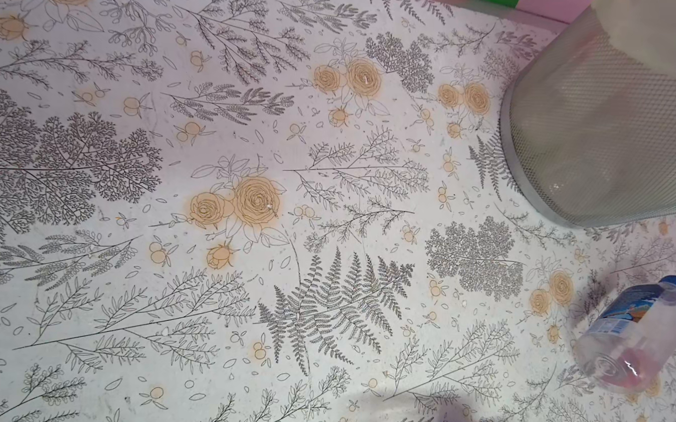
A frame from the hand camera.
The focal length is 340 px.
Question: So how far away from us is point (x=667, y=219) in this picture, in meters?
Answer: 0.458m

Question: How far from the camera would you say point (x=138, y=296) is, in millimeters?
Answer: 263mm

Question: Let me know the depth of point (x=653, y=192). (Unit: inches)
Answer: 11.8in

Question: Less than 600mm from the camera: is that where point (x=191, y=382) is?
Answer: yes

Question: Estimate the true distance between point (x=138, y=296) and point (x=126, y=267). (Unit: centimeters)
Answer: 2.3cm

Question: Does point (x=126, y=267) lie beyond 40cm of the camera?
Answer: no

